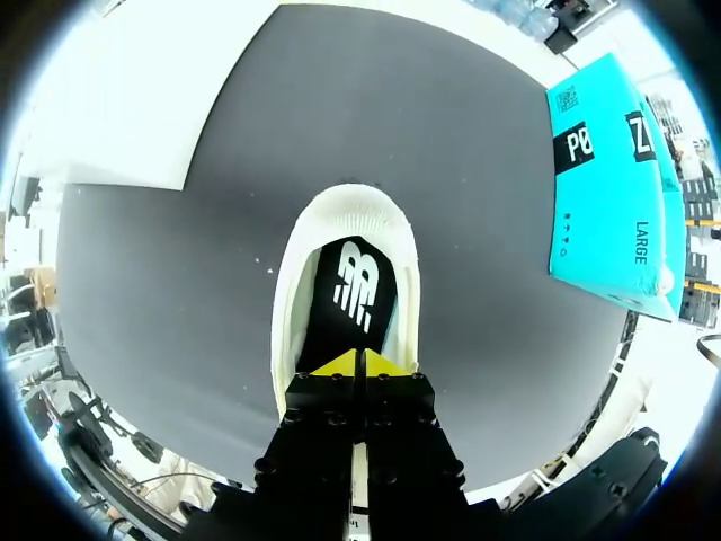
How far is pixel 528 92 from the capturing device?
204 mm

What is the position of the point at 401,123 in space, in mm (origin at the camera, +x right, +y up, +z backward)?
(37, 135, -195)

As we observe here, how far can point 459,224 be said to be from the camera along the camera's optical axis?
207mm

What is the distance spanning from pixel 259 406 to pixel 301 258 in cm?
19.4

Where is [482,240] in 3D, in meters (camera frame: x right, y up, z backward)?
(0.117, 0.025, -0.210)

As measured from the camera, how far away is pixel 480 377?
0.728ft

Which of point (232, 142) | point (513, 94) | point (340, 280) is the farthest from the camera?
point (513, 94)

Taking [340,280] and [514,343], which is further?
[514,343]

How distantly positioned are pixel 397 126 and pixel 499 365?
27.6 centimetres

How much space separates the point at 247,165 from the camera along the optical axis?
18.6cm

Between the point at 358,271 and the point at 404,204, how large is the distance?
8.2 cm

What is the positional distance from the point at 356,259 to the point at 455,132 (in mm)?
169

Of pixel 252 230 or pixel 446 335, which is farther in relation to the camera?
pixel 446 335

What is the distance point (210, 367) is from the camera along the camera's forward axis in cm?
19.6

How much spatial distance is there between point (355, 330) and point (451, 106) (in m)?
0.24

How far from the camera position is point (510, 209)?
21.1 cm

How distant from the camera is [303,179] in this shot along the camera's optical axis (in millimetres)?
192

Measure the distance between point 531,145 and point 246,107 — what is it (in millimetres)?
323

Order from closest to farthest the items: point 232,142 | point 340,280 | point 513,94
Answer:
point 340,280, point 232,142, point 513,94

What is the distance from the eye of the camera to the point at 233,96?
0.579 feet

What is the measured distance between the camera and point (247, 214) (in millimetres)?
190

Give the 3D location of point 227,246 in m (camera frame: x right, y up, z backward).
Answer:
(-0.121, 0.018, -0.190)
